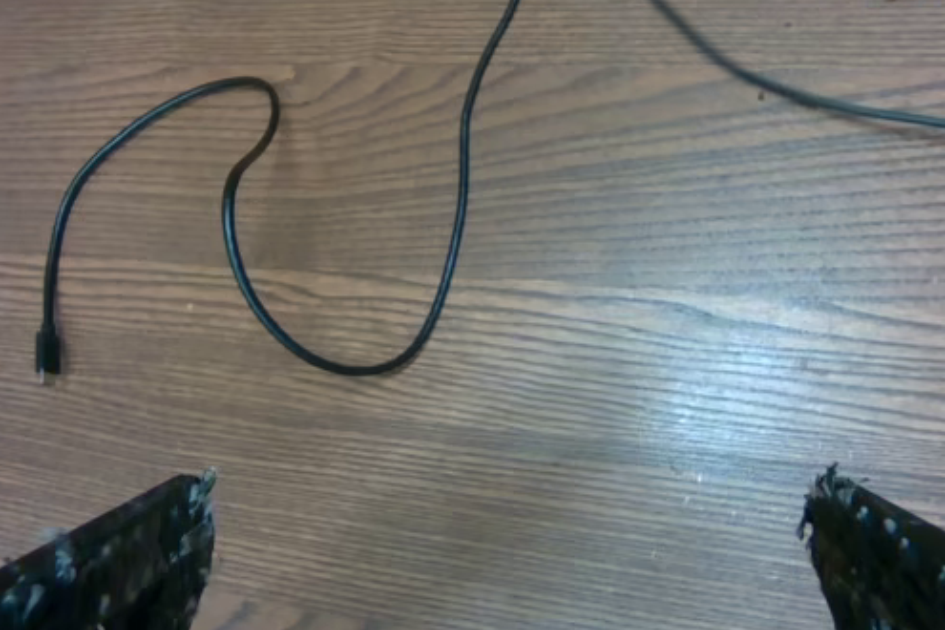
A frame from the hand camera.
Input: I want to know how far the small plug at pixel <48, 338> is from the camera. Roughly is fine. Don't use digits.
Output: thirty-three centimetres
Input: teleop check: sideways distance from claw to the small plug at pixel <48, 338>? Roughly is fine. Don't use digits.
Output: twenty-five centimetres left
